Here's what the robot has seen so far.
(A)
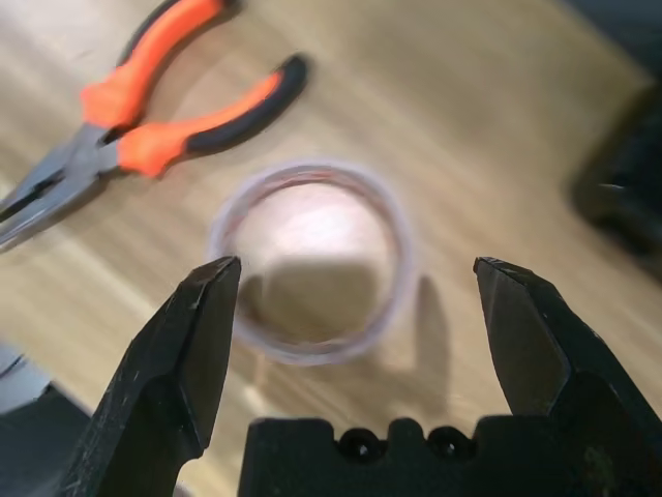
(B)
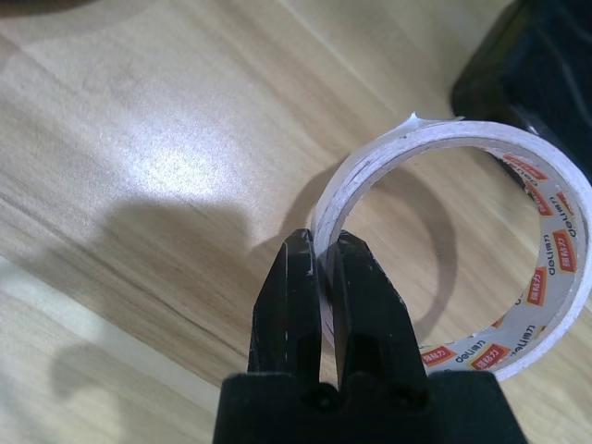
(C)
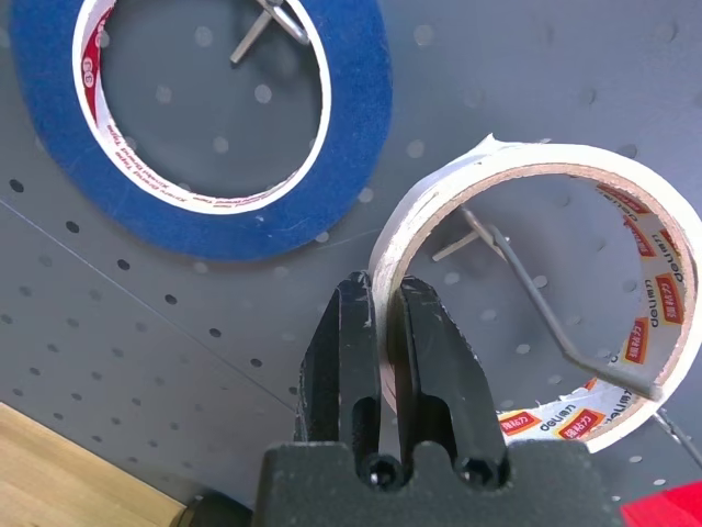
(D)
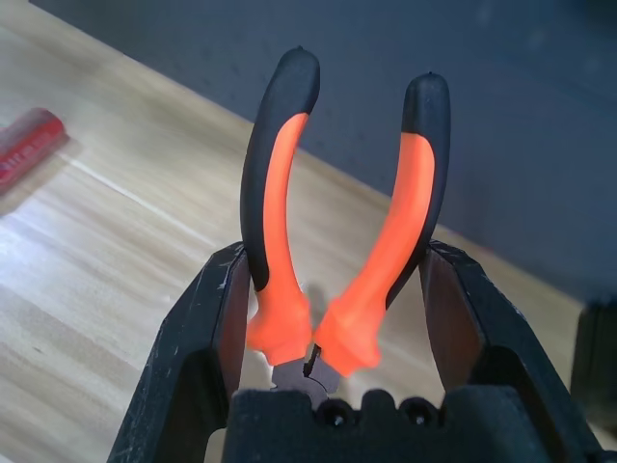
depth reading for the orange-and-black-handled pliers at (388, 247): 110 mm
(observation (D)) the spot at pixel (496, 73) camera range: 174 mm
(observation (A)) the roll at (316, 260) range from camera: 181 mm
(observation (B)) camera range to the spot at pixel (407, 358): 69 mm
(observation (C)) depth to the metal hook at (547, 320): 180 mm
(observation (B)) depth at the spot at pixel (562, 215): 115 mm
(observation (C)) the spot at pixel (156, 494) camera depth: 260 mm
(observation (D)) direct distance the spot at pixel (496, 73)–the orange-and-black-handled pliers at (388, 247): 118 mm
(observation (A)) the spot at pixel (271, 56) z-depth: 188 mm
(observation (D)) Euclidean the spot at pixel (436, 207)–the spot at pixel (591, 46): 108 mm
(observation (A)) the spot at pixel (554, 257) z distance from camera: 183 mm
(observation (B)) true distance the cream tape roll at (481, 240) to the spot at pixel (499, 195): 24 mm
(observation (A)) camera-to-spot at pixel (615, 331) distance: 181 mm
